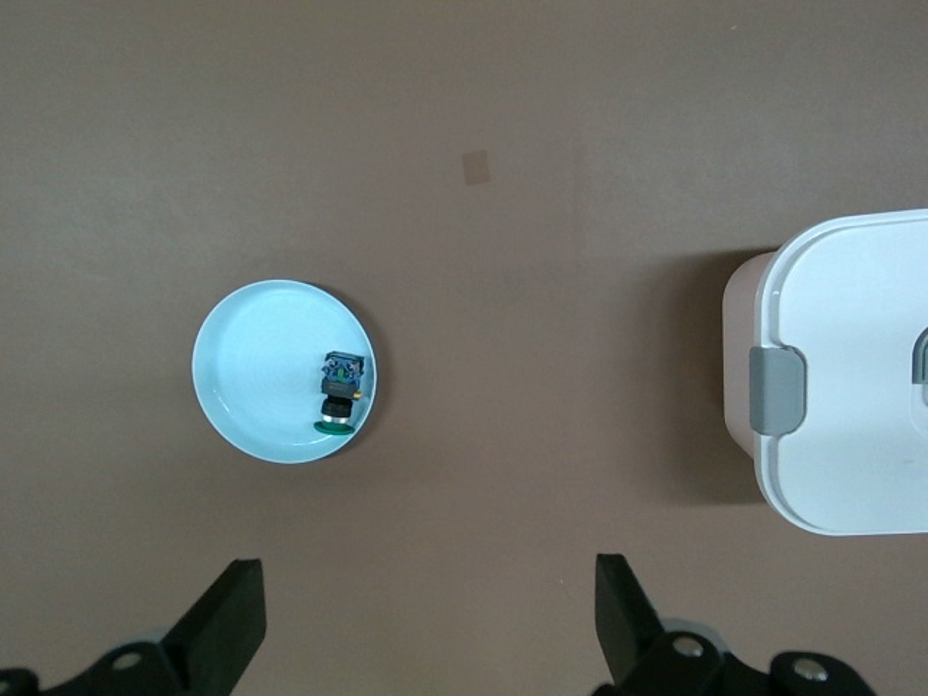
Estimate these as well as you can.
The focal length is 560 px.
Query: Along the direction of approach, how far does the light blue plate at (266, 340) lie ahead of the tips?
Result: 40.4 cm
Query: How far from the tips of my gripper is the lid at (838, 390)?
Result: 36.3 cm
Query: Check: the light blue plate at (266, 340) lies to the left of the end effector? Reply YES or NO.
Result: YES
